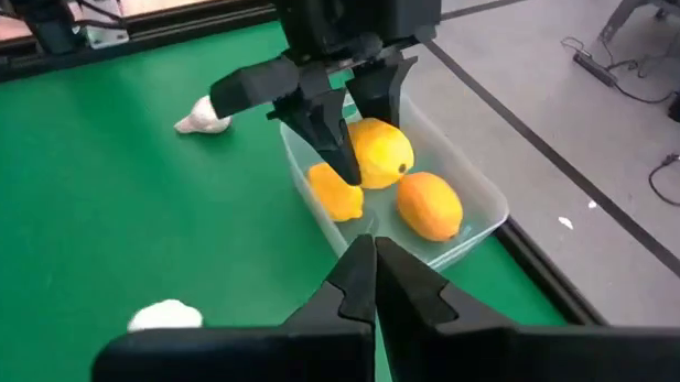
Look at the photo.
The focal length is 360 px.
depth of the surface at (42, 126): 17.1 inches.
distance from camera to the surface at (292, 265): 13.7 inches.
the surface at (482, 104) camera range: 67.8 inches.
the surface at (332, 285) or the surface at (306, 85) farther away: The surface at (306, 85).
